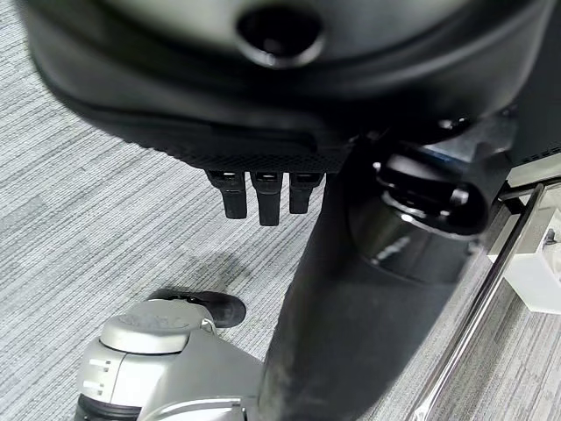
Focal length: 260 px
camera-to-spot at (117, 327) distance: 24 centimeters
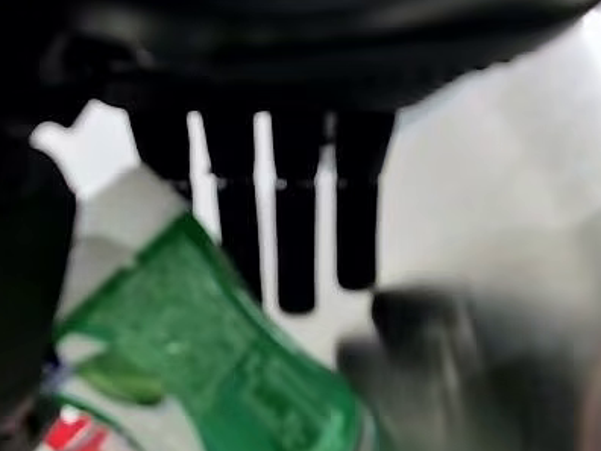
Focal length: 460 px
camera-to-spot at (316, 444) distance: 9 centimeters
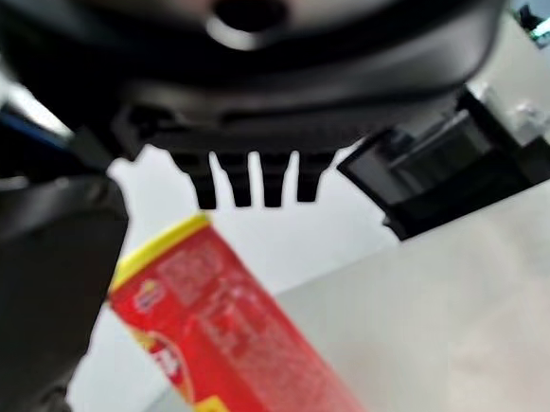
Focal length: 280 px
camera-to-spot at (506, 135) distance: 87 centimeters
